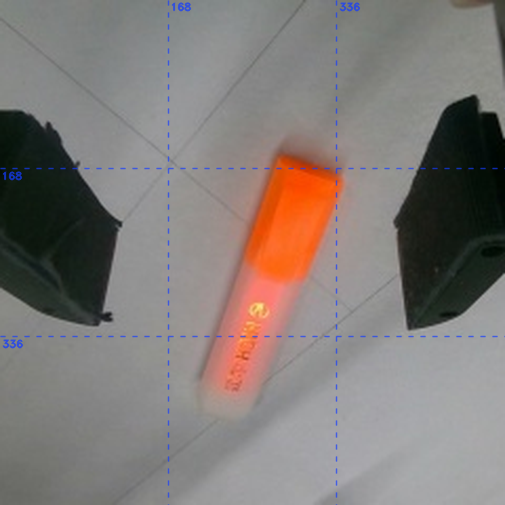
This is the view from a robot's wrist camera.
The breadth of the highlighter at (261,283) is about 0.9 inches.
